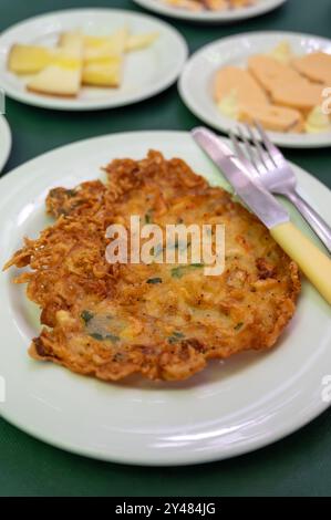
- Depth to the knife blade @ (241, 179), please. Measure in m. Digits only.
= 0.562
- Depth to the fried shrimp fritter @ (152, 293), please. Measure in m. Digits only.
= 0.497
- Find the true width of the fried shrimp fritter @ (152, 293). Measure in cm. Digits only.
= 16.7
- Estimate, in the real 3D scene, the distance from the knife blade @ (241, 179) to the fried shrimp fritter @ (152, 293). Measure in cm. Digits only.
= 11.2
